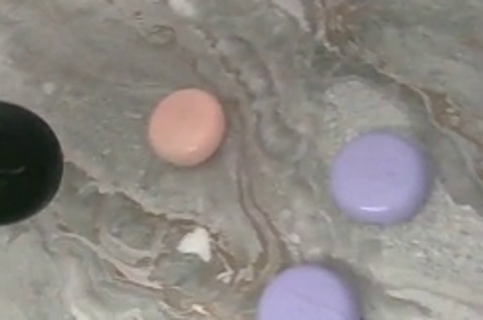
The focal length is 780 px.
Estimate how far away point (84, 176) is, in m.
0.505
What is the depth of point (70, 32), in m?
0.587
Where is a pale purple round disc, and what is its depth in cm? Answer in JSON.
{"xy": [379, 180], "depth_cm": 38.8}
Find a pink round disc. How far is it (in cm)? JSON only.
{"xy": [187, 125], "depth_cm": 46.4}
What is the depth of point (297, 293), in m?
0.377
